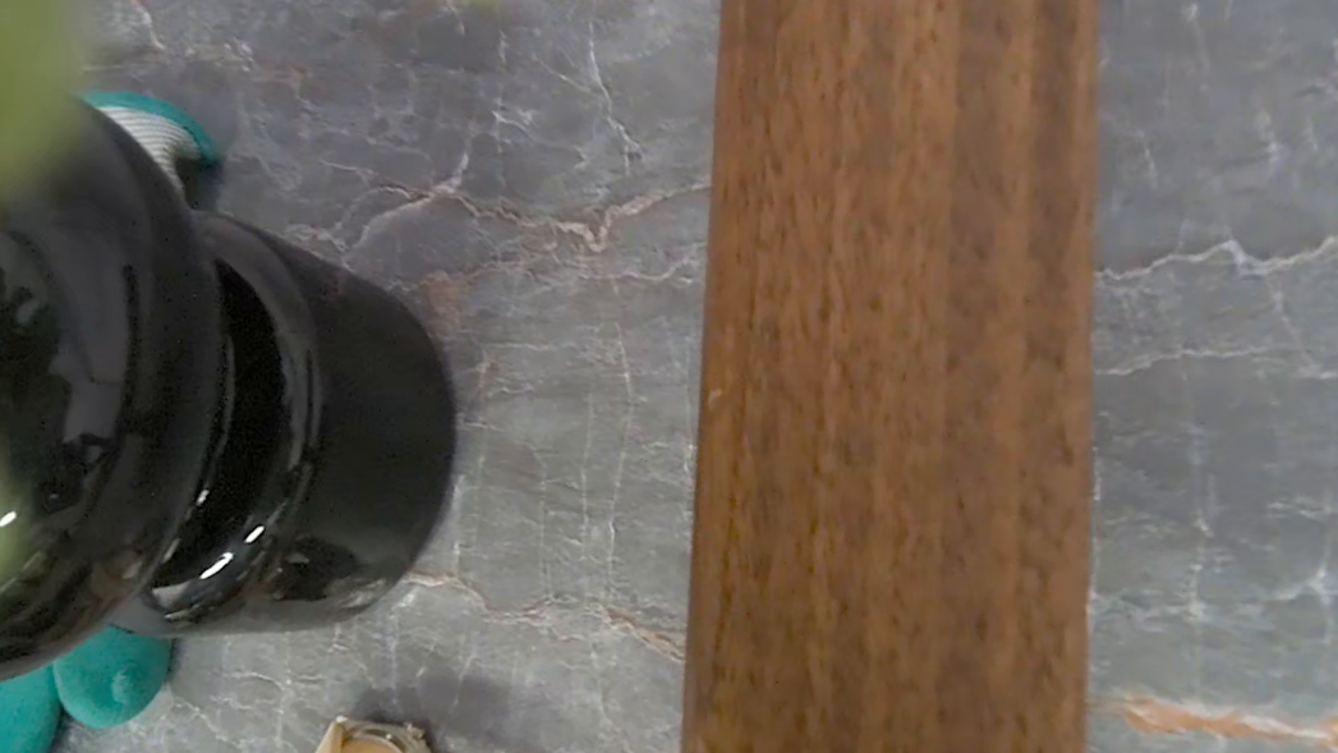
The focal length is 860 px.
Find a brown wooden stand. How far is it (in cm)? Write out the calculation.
Pixel: (887, 405)
Opposite edges: (694, 504), (1090, 511)
Size in the image = √((1090 - 694)² + (511 - 504)²) = 396 px
Actual size ≈ 4.7 cm
Distance from the camera = focal length × actual size / size in the image = 860 × 4.7 / 396 = 10.2 cm
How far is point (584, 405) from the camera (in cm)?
21.6
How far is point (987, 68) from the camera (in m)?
0.107
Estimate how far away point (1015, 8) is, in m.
0.107
